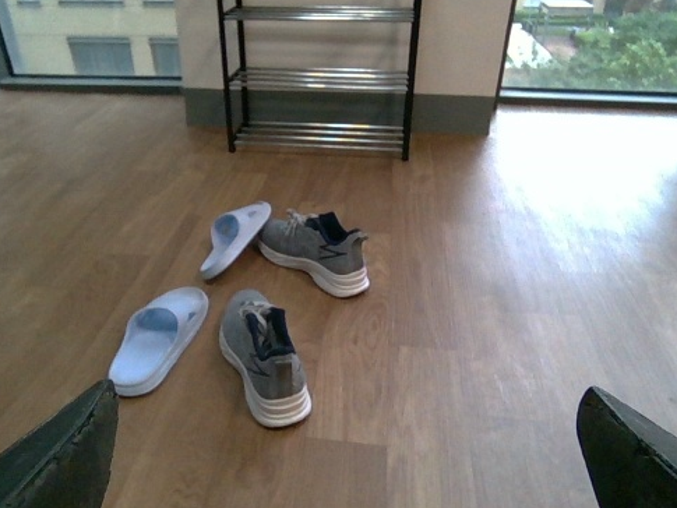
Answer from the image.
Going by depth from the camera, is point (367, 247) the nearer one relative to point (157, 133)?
yes

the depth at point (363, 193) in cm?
142 cm

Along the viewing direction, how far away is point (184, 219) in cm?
127 cm

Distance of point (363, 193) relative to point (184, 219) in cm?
45 cm

